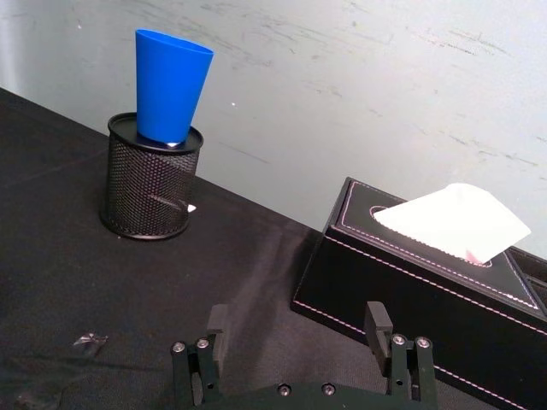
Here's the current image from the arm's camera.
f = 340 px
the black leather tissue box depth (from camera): 250 mm
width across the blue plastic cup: 51 mm
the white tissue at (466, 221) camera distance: 284 mm
